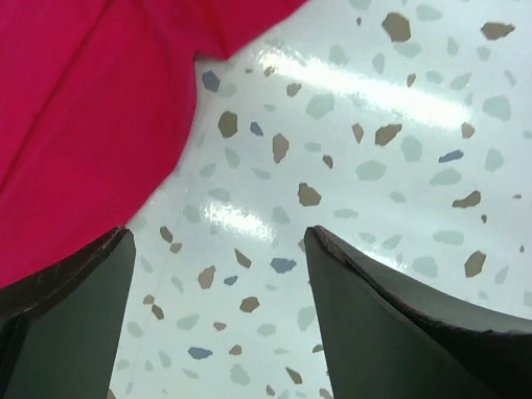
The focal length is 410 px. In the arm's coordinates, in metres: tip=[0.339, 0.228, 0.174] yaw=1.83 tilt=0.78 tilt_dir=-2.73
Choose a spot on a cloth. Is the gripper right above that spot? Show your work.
Cloth: at (38, 106)
Going straight down, the gripper lands at: (250, 186)
Error right in the image ≈ -0.160 m
Error up in the image ≈ 0.059 m
Image right, in the arm's axes = (cos(yaw), sin(yaw)) = (cos(1.83), sin(1.83)) = (-0.256, 0.967)
Image up, in the arm's axes = (-sin(yaw), cos(yaw)) = (-0.967, -0.256)
Move = error right · image right + error up · image up = -0.160 · (-0.256, 0.967) + 0.059 · (-0.967, -0.256) = (-0.016, -0.170) m
Goal = tip + move = (0.339, 0.228) + (-0.016, -0.170) = (0.323, 0.058) m
Distance to move = √((-0.016)² + (-0.170)²) = 0.171 m
Lined up (within 0.02 m)? 0.171 ≥ 0.02, so no
